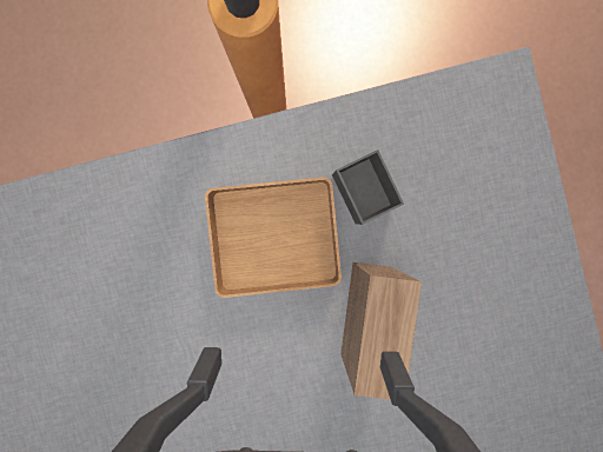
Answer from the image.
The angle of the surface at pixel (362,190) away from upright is 90 deg.
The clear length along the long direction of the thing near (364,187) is 0.07 meters.
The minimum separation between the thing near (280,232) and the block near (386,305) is 0.02 meters.
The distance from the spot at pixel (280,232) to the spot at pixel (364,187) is 0.13 meters.
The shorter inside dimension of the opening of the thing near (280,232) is 0.13 meters.
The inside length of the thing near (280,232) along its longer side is 0.15 meters.
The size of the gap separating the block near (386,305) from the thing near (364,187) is 0.05 meters.
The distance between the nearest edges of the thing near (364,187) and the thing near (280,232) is 0.01 meters.
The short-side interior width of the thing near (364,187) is 0.05 meters.
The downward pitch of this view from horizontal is 88 deg.
